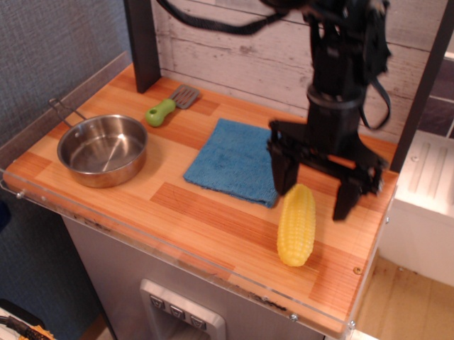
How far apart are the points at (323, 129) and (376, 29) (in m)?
0.083
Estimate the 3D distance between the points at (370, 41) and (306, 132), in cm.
8.8
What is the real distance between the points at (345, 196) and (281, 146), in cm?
6.7
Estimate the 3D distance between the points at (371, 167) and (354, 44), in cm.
9.7
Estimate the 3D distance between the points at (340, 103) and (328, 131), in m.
0.029
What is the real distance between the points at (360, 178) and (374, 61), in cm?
8.9
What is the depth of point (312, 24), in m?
0.295
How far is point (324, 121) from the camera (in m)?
0.325
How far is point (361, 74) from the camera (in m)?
0.293
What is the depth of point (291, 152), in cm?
36.9
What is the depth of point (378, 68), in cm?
30.4
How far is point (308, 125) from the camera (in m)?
0.336
